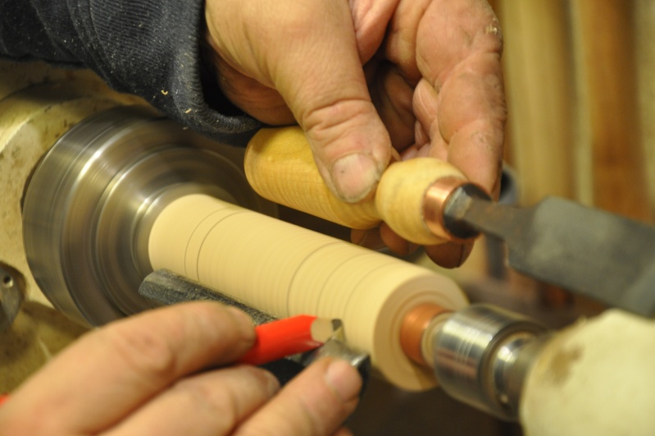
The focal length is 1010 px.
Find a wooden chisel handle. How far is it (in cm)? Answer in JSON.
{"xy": [311, 195], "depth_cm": 41.9}
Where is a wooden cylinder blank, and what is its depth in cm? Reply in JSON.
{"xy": [302, 276], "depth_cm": 38.6}
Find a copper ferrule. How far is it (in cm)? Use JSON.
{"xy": [439, 204], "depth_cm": 34.9}
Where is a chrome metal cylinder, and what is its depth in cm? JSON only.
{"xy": [116, 205], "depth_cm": 46.2}
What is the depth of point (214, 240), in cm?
42.5
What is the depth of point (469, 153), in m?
0.412
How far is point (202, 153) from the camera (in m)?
0.488
